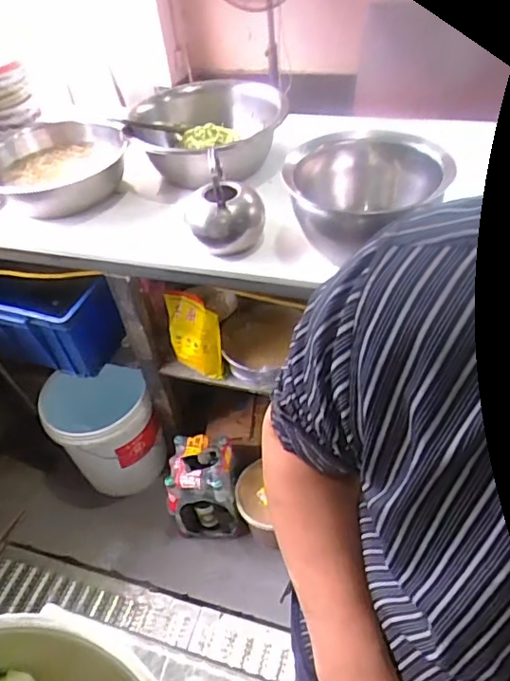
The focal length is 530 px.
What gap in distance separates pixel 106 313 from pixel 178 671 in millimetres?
928

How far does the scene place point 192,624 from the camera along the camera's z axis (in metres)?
1.43

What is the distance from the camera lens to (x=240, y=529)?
5.026ft

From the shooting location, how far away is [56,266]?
1.29 metres

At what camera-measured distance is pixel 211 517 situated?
152.2cm

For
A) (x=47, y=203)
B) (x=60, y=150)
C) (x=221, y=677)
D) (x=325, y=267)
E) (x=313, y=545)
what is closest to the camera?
(x=313, y=545)

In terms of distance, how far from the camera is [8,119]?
1.51 m

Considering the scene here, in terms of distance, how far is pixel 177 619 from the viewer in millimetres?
1444

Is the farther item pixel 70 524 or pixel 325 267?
pixel 70 524

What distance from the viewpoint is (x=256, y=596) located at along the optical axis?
57.20 inches

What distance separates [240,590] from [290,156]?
1.14 metres

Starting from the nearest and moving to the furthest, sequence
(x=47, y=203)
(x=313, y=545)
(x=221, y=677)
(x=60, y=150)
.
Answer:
(x=313, y=545) < (x=221, y=677) < (x=47, y=203) < (x=60, y=150)

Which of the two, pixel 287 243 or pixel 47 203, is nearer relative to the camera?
pixel 287 243

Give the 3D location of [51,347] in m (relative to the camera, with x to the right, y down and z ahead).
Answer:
(-0.529, 0.018, 1.378)

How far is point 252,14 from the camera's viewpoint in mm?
2437

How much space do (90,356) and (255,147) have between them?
0.68 m

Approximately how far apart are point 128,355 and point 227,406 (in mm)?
347

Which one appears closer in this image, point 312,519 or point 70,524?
point 312,519

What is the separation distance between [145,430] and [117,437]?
0.10 meters

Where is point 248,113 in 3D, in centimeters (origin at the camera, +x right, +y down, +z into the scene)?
(-1.6, -60.4, 141.1)

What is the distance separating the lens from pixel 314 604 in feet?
1.41

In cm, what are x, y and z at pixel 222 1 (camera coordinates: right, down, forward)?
(-14.1, -146.1, 228.5)

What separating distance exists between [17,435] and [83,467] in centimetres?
40.3
